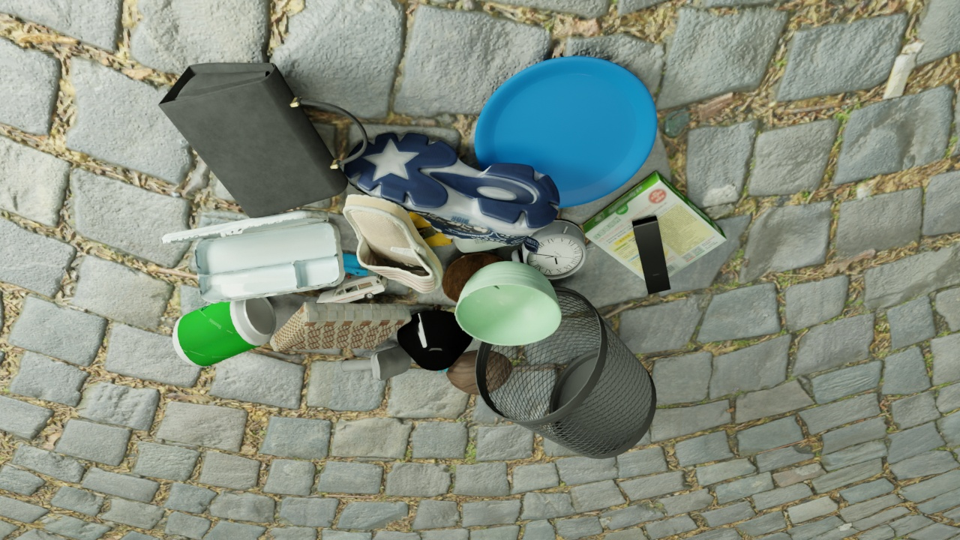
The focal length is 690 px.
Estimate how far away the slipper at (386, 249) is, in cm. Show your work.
Edge pixels: (347, 196), (440, 286)
Physical span across the line of sight ≈ 17.0 cm
Span in pixels = √((440 − 347)² + (286 − 196)²) = 129 px
Depth = focal length × physical span / span in pixels = 690 × 17.0 / 129 = 90.9 cm
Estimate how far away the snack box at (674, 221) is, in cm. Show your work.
Edge pixels: (583, 226), (726, 240)
Physical span across the line of sight ≈ 20.6 cm
Span in pixels = √((726 − 583)² + (240 − 226)²) = 144 px
Depth = focal length × physical span / span in pixels = 690 × 20.6 / 144 = 98.7 cm
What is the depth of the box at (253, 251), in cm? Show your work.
Edge pixels: (162, 241), (327, 216)
Physical span across the line of sight ≈ 22.3 cm
Span in pixels = √((327 − 162)² + (241 − 216)²) = 167 px
Depth = focal length × physical span / span in pixels = 690 × 22.3 / 167 = 92.1 cm
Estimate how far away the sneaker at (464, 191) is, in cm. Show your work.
Edge pixels: (352, 160), (553, 220)
Physical span across the line of sight ≈ 26.8 cm
Span in pixels = √((553 − 352)² + (220 − 160)²) = 210 px
Depth = focal length × physical span / span in pixels = 690 × 26.8 / 210 = 88.1 cm
